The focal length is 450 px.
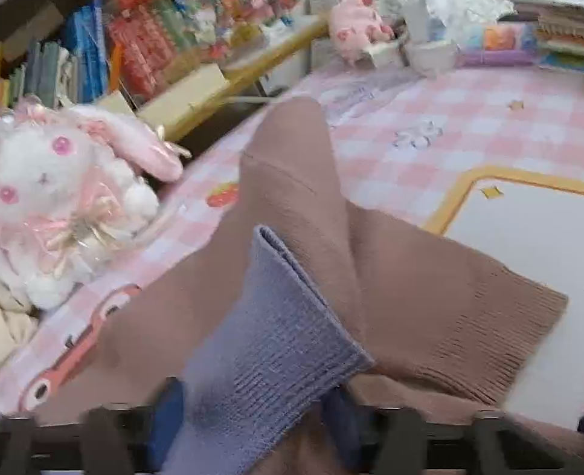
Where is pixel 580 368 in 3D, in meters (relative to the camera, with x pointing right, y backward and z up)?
(0.128, -0.164, -0.054)

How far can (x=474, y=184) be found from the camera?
285 mm

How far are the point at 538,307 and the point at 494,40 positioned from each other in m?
0.360

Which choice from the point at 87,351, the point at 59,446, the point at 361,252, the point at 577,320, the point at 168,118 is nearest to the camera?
the point at 59,446

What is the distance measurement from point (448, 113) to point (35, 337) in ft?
1.368

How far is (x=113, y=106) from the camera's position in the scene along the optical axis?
1.510ft

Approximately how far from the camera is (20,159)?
323mm

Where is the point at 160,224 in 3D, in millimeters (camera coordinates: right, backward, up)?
(-123, -411, 13)

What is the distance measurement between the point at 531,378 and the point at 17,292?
1.314ft

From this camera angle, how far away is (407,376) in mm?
189

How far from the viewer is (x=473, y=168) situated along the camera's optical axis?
29.8 cm

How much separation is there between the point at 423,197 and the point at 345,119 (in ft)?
0.536

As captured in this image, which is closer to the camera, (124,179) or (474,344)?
(474,344)

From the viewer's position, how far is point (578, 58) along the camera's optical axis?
35.7 centimetres

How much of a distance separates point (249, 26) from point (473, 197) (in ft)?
1.443

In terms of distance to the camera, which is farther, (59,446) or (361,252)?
(361,252)

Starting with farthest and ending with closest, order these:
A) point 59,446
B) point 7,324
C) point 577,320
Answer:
1. point 7,324
2. point 577,320
3. point 59,446

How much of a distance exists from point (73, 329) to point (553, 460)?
1.172 ft

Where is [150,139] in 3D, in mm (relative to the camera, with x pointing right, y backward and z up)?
(-135, -415, 97)

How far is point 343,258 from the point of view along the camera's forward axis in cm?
20.3

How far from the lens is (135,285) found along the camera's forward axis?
0.350 m

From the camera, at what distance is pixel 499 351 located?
185 mm
